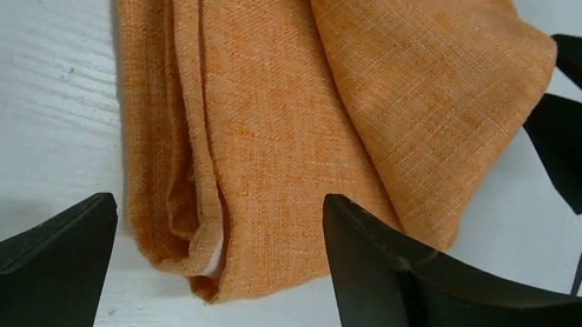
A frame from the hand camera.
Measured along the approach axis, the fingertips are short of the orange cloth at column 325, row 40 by 109 millimetres.
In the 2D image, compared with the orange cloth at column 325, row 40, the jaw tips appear lower.
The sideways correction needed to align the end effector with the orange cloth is 48 millimetres right.
